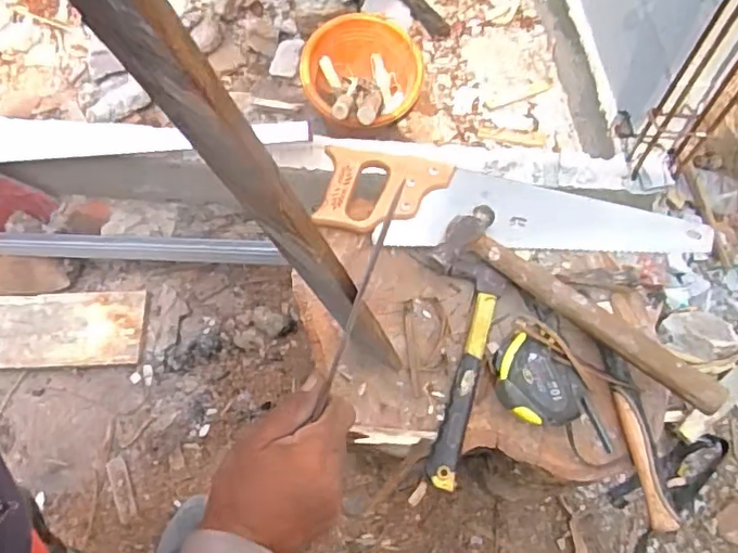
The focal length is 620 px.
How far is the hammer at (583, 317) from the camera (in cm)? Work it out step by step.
Edge pixels: (443, 238), (729, 395)
True size across the view ~ 35.8 cm
Apparent size = sqrt((729 - 443)**2 + (395 - 238)**2) = 326 px
Depth = focal length * true size / apparent size = 620 * 35.8 / 326 = 68.1 cm
